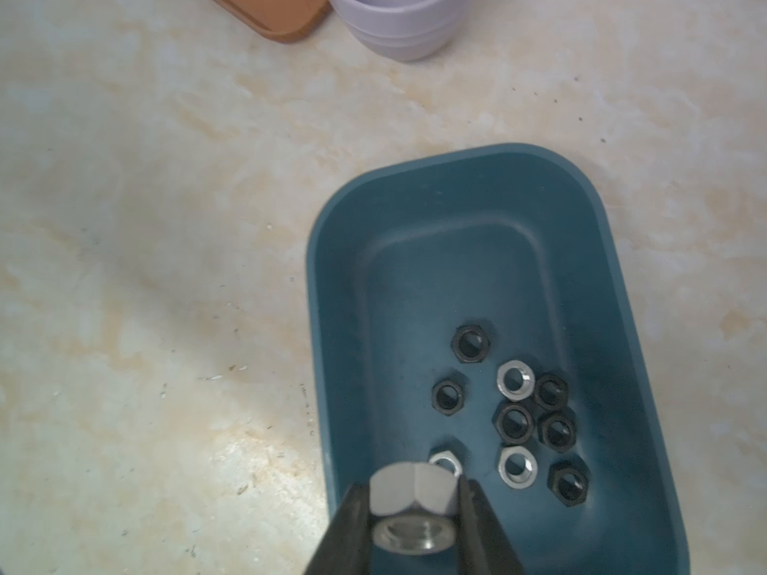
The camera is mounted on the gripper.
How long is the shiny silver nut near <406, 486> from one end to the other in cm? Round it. 2 cm
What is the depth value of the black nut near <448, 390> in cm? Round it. 23 cm
